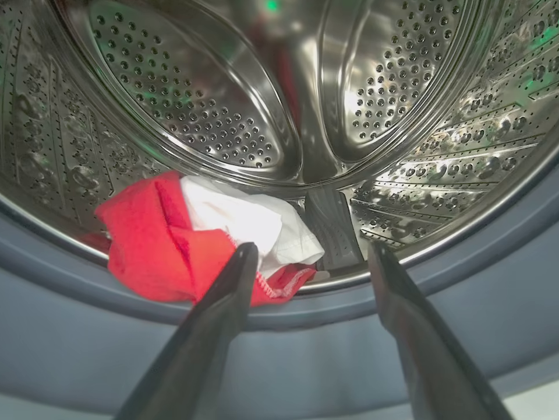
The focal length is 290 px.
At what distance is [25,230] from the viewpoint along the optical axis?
155 mm

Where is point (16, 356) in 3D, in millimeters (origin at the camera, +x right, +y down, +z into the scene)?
(-110, 61, 124)

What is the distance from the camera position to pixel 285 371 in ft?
0.51

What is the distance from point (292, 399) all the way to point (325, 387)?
1.8 centimetres

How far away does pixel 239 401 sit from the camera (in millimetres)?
146

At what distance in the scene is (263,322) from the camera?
17.9cm

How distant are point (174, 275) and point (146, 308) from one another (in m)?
0.03

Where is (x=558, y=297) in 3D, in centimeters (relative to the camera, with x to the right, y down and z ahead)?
(11.2, 3.6, 10.1)

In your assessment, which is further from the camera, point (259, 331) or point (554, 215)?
point (259, 331)

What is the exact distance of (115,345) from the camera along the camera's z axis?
14.8 cm

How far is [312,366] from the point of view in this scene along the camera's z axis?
0.506 feet

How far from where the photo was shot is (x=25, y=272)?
0.15 meters

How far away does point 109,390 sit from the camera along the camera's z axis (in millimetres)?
132

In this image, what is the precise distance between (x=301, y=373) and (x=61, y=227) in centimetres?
15.4

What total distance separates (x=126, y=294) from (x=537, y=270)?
0.20 m

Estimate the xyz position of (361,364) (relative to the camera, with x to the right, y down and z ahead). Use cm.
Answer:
(4.3, 8.3, 14.8)

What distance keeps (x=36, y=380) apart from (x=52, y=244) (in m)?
0.07

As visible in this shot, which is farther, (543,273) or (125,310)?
(125,310)

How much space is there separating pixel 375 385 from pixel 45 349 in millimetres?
153

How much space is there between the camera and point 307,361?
0.16 m
